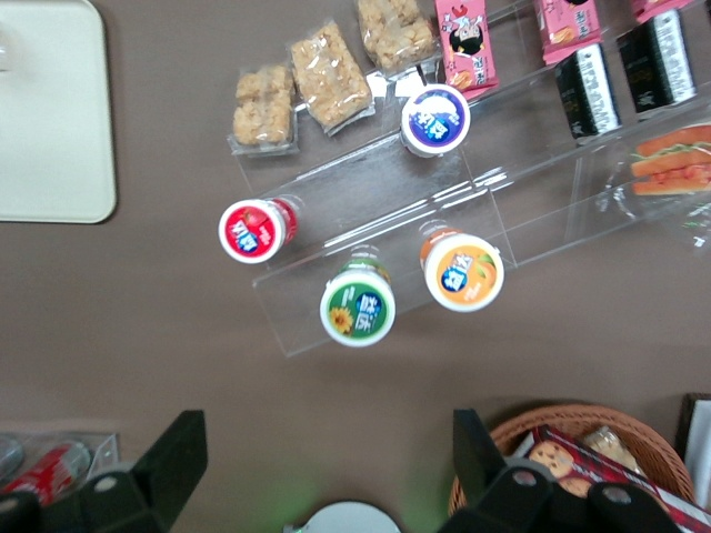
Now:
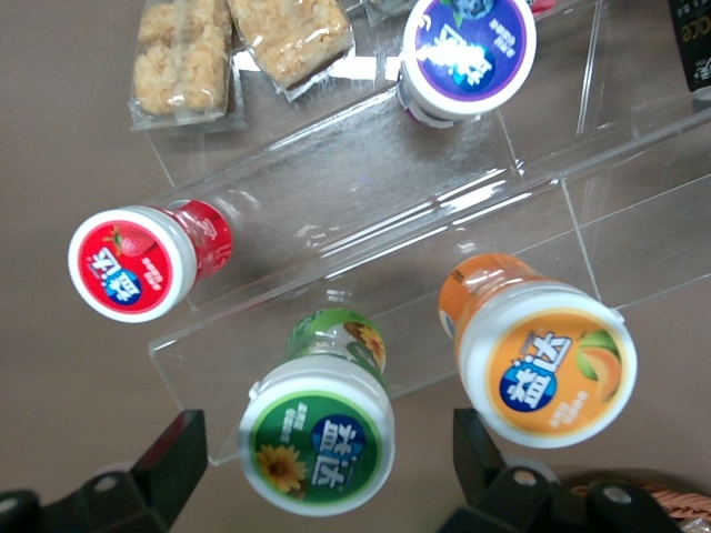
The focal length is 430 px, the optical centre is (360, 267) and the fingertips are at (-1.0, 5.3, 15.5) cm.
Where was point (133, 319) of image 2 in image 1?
[252, 261]
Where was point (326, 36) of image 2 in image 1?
[356, 99]
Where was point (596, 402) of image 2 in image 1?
[484, 288]
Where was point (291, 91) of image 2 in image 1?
[331, 131]
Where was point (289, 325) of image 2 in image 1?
[335, 269]
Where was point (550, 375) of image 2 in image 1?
[464, 274]
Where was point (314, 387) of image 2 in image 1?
[358, 279]
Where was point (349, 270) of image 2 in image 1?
[370, 238]
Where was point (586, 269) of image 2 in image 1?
[505, 240]
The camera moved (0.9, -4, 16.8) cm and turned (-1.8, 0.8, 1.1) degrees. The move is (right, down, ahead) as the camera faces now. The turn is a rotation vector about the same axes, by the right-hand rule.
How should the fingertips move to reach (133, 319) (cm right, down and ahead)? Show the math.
In image 1: (252, 261)
Lens distortion: small
Corrected for the turn = (252, 261) rotated by (1.8, -0.8, -1.1) degrees = (245, 250)
Parallax in x = 245 - 133 = 112 px
Pixels from centre = 245 - 360 = -115 px
Depth = (focal length * move right - pixels from centre * move ahead) / parallax = (430 * 0.9 - (-115) * 16.8) / 112 = (387 - (-1932)) / 112 = 2319 / 112 = 20.7 cm
Right of the camera = (x - centre x) * depth / focal length = (133 - 360) * 20.7 / 430 = -10.9 cm
Down from the camera = (y - centre y) * depth / focal length = (319 - 267) * 20.7 / 430 = 2.5 cm
From the fingertips = (right, down, depth) - fingertips = (-10.9, 2.5, 20.7) - (-1.0, 5.3, 15.5) = (-9.9, -2.8, 5.2) cm
Between the fingers? no
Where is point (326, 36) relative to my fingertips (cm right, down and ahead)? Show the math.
In image 1: (356, 99)
Lens distortion: small
Corrected for the turn = (356, 99) rotated by (1.8, -0.8, -1.1) degrees = (347, 83)
Parallax in y = 83 - 36 = 47 px
Pixels from centre = 83 - 267 = -184 px
Depth = (focal length * move down - pixels from centre * move ahead) / parallax = (430 * (-4) - (-184) * 16.8) / 47 = (-1720 - (-3091.2)) / 47 = 1371.2 / 47 = 29.2 cm
Right of the camera: about -2.3 cm
Down from the camera: about -15.9 cm
From the fingertips = (right, down, depth) - fingertips = (-2.3, -15.9, 29.2) - (-1.0, 5.3, 15.5) = (-1.3, -21.2, 13.7) cm
Between the fingers? no
